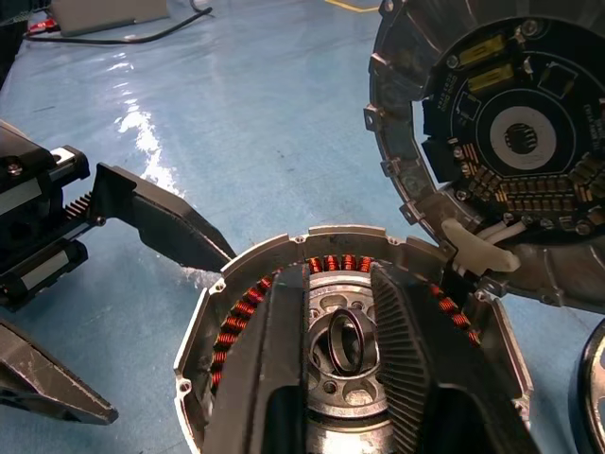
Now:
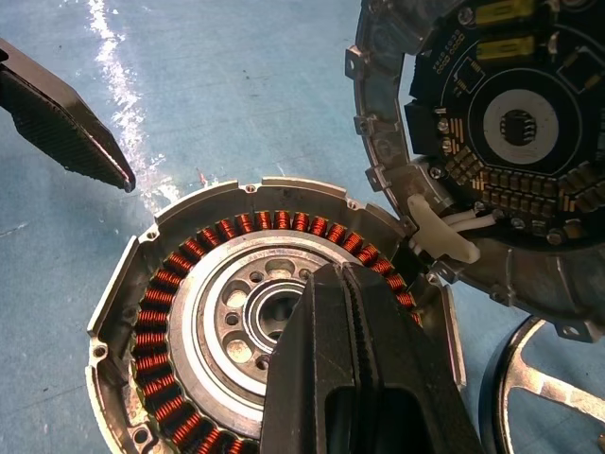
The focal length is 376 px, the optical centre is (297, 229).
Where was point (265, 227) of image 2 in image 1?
[316, 271]
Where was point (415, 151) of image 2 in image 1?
[439, 180]
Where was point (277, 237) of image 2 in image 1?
[328, 277]
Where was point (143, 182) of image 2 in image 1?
hidden
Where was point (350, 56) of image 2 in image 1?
[367, 113]
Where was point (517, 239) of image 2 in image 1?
[550, 239]
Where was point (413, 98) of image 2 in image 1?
[428, 136]
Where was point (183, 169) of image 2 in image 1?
[238, 241]
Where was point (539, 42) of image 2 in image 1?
[516, 66]
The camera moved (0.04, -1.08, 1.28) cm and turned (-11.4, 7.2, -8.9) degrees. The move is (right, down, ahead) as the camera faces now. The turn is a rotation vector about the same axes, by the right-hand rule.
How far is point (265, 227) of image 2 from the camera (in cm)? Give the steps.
In image 1: (316, 271)
Lens distortion: small
Corrected for the turn = (316, 271) rotated by (11.4, -7.2, 8.9) degrees = (268, 195)
Disparity in y = 195 - 227 = -32 px
Pixels from centre = 195 - 229 = -34 px
Depth = (focal length * move down - pixels from centre * move ahead) / disparity = (376 * (-1.08) - (-34) * 1.28) / (-32) = (-406.08 - (-43.52)) / (-32) = -362.56 / (-32) = 11.3 cm
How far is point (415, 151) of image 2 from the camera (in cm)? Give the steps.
In image 1: (439, 180)
Lens distortion: small
Corrected for the turn = (439, 180) rotated by (11.4, -7.2, 8.9) degrees = (403, 124)
Disparity in y = 124 - 151 = -27 px
Pixels from centre = 124 - 229 = -105 px
Depth = (focal length * move down - pixels from centre * move ahead) / disparity = (376 * (-1.08) - (-105) * 1.28) / (-27) = (-406.08 - (-134.4)) / (-27) = -271.68 / (-27) = 10.1 cm
